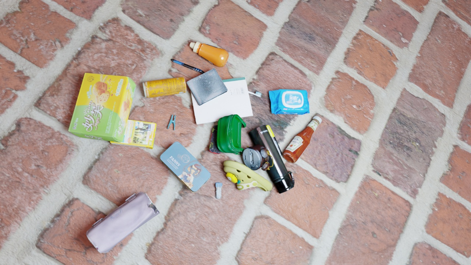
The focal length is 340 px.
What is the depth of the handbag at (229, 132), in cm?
117.3
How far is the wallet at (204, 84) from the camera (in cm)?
120.1
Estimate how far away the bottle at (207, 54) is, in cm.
124.8
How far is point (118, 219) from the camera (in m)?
0.969
